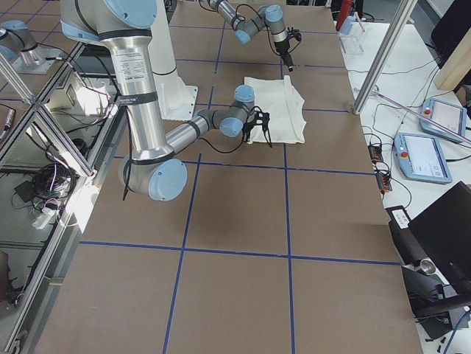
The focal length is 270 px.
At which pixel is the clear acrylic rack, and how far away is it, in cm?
(353, 43), 197.5 cm
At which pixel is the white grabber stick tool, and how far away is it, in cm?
(375, 90), 166.6 cm
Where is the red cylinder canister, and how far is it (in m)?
(344, 10), 2.006 m
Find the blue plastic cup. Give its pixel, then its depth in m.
(345, 29), 1.970 m
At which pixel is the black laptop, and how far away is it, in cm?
(441, 234), 87.8 cm
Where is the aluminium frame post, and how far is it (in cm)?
(403, 12), 101.4 cm
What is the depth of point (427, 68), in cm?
182.5
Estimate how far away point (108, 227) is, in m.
1.066
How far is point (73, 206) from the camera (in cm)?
192.7
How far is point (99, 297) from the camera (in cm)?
92.4
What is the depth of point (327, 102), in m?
1.492
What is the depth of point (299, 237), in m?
1.048
